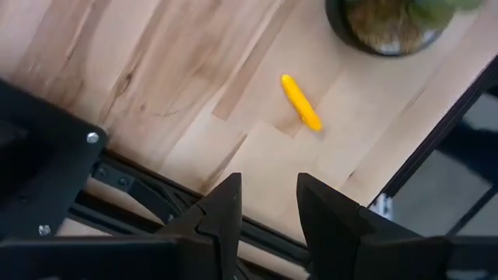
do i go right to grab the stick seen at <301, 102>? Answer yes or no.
Yes
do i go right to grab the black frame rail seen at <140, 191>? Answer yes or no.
No
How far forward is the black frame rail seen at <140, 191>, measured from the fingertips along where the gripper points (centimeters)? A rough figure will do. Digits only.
11
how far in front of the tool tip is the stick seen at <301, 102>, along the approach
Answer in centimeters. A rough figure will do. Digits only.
15
